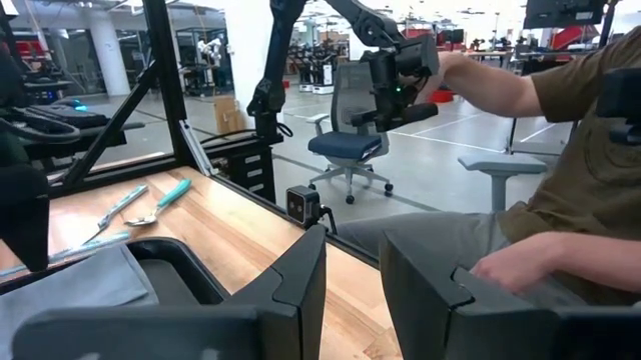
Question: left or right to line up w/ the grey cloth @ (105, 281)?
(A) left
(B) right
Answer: (A)

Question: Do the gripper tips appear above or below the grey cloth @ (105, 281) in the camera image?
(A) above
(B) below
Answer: (A)

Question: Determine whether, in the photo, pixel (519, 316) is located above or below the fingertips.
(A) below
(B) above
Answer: (A)

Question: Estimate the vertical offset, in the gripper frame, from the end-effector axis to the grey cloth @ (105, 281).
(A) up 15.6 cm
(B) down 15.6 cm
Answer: (B)

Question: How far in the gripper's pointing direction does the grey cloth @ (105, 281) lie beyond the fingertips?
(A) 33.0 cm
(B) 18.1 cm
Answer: (B)

